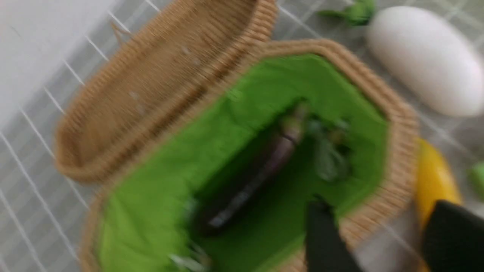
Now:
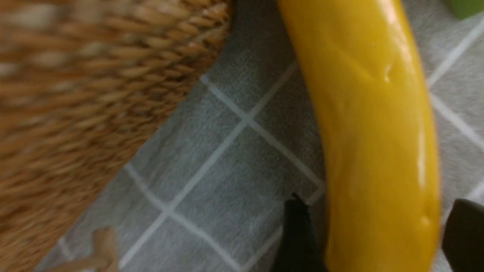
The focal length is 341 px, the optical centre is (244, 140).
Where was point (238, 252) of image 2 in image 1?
out of view
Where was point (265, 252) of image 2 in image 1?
out of view
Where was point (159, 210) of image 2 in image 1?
out of view
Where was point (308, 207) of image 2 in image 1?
on the gripper
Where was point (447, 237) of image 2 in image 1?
on the gripper
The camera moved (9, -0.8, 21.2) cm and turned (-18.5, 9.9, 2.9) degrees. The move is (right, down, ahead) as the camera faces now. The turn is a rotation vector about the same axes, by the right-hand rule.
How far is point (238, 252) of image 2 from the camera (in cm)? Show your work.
Same point in image 1: out of view, so can't triangulate
Estimated depth ≈ 14.0 cm
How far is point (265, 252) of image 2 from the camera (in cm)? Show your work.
Same point in image 1: out of view, so can't triangulate
Estimated depth ≈ 13.8 cm
